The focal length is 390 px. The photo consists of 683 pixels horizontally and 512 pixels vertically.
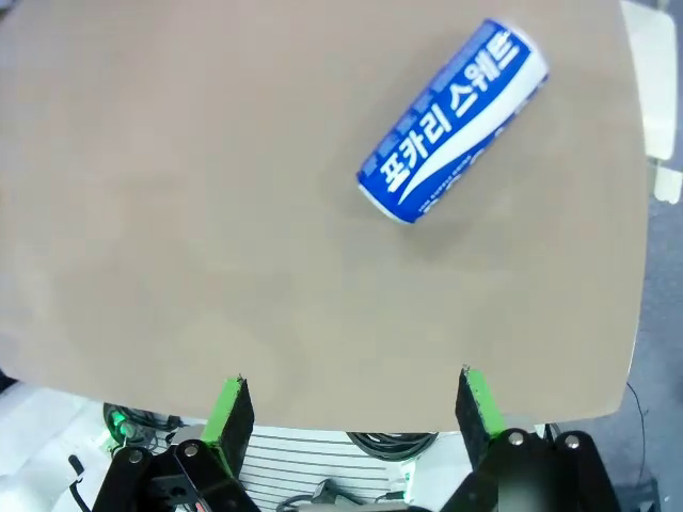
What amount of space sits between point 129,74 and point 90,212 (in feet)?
0.541

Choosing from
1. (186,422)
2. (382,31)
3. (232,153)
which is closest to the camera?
(382,31)

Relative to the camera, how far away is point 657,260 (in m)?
0.804

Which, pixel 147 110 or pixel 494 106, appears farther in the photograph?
pixel 147 110

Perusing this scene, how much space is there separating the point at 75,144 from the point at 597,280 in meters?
0.523

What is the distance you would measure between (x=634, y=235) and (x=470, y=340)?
0.159 m

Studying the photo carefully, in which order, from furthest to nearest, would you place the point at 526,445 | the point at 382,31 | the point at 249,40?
the point at 249,40 → the point at 382,31 → the point at 526,445

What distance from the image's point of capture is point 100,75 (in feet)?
1.024

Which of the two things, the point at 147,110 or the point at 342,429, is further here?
the point at 342,429

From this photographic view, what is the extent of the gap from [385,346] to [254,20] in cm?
28.9

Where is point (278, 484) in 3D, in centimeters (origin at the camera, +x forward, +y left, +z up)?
(66.6, 12.2, -42.6)

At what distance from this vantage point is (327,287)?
32.3 cm

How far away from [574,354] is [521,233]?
120 millimetres

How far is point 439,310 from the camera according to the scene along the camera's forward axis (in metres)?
0.303

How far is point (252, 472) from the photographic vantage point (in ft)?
2.209

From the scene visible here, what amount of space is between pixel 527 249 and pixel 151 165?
33.4cm

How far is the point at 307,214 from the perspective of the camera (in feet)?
1.002

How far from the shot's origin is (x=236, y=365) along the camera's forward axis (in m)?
0.385

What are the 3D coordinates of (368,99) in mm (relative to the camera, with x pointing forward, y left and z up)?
(261, -19, 117)

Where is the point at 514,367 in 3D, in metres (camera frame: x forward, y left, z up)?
(0.301, -0.147, -0.088)

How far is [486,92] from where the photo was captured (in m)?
0.194

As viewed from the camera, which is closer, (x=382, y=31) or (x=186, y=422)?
(x=382, y=31)

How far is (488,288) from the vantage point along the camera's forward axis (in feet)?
0.936
